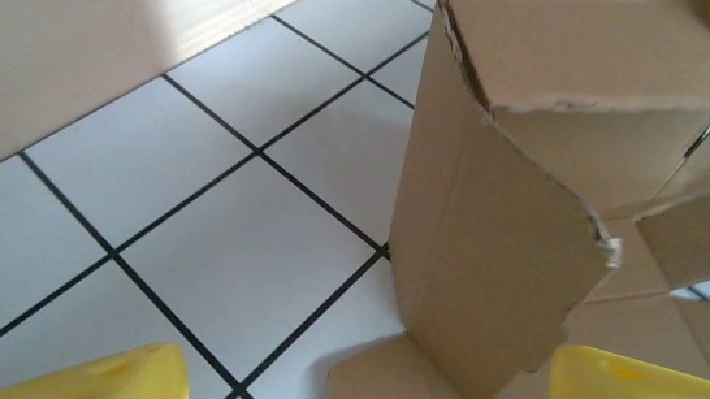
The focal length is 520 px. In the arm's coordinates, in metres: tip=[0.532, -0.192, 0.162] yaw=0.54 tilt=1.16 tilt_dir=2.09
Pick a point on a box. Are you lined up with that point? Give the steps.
Box: pixel (572, 165)
Going straight down, the gripper lands: below the picture
Offset right in the picture ≈ 0.103 m
Offset up in the picture ≈ 0.128 m
Picture right, in the arm's axes = (cos(yaw), sin(yaw)) = (cos(0.54), sin(0.54)) = (0.858, 0.514)
Picture up, in the arm's axes = (-sin(yaw), cos(yaw)) = (-0.514, 0.858)
Move = offset right × picture right + offset up × picture up = 0.103 × (0.858, 0.514) + 0.128 × (-0.514, 0.858) = (0.023, 0.163) m
New position = tip + move = (0.532, -0.192) + (0.023, 0.163) = (0.555, -0.029) m
Length of the move = √(0.023² + 0.163²) = 0.165 m
Lined up (within 0.02 m)? 0.165 ≥ 0.02, so no
